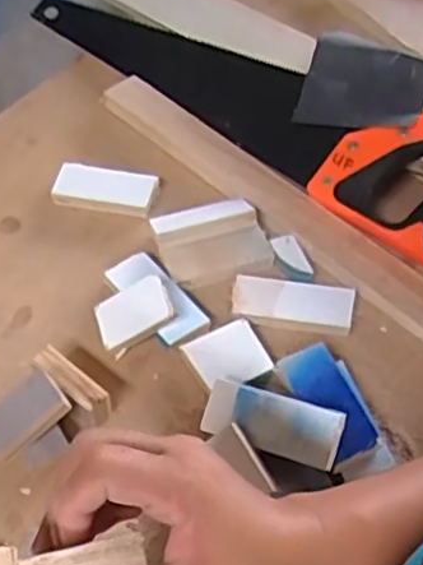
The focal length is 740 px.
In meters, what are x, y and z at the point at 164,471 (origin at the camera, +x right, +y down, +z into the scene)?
(-0.019, 0.077, 0.299)

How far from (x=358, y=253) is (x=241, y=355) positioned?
13.7 cm

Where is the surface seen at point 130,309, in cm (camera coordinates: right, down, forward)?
(-6.0, 2.0, 54.8)

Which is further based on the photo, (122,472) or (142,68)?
(142,68)

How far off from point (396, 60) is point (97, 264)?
1.037 feet

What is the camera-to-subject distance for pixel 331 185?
61.6 centimetres

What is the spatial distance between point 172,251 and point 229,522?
0.313 metres

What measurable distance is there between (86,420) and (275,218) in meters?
0.234

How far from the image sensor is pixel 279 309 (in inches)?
22.56

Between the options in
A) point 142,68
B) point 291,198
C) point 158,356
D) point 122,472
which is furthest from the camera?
point 142,68

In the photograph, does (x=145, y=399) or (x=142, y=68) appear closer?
(x=145, y=399)

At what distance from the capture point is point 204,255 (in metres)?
0.595

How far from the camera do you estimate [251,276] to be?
1.933 feet

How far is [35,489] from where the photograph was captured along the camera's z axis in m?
0.495

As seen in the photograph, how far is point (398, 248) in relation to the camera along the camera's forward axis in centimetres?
59.6

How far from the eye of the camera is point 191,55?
723 mm

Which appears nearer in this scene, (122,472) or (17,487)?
(122,472)

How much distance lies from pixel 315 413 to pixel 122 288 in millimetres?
188

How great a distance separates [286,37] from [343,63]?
0.070 m

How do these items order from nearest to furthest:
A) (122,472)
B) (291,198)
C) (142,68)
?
1. (122,472)
2. (291,198)
3. (142,68)

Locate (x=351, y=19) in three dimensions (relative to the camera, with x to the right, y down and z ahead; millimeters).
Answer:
(147, -275, 777)

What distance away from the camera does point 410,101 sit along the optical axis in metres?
0.658

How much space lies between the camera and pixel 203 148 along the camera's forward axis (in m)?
0.668
